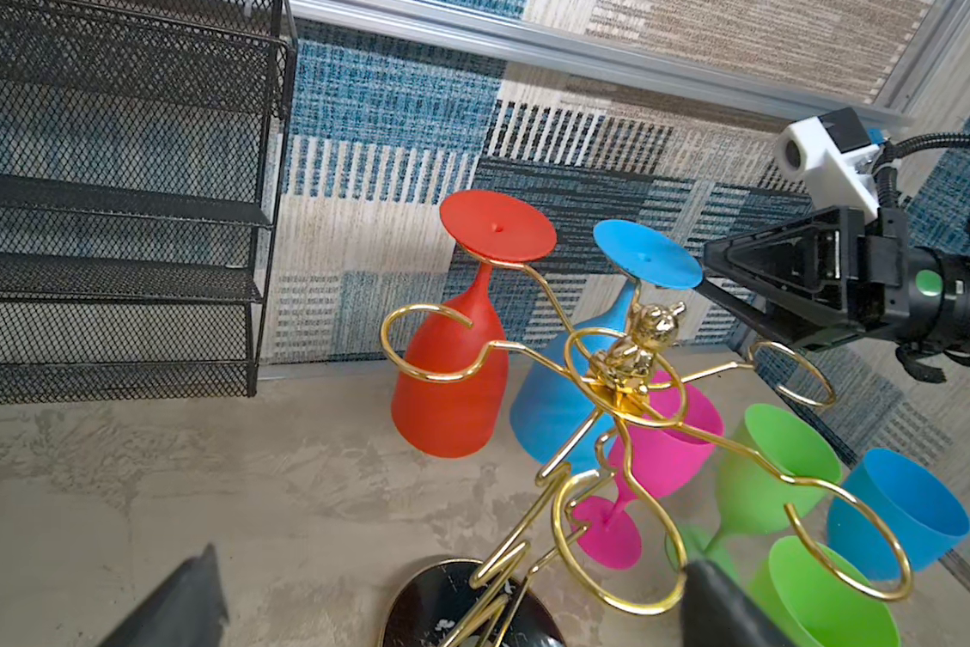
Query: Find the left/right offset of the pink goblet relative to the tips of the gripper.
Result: right by 18.6 cm
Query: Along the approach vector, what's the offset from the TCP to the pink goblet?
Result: approx. 29.8 cm
